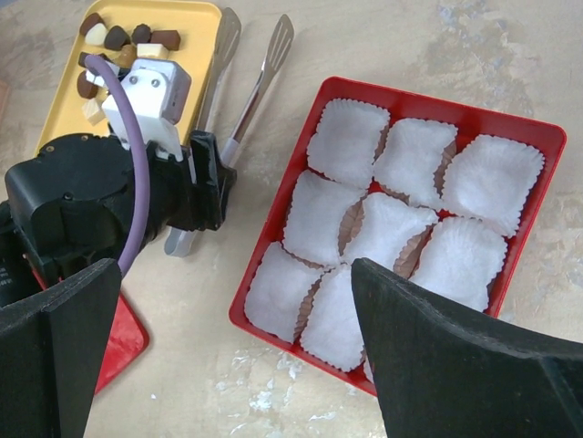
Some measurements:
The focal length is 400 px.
If you stood in front of the camera facing into its lens, which hand would be on the side of the red box at [476, 120]: right or left?
(A) left
(B) right

A

To get the red box at [476, 120] centred in the shot as soon as possible, should the camera turn left or right?
(A) left
(B) right

B

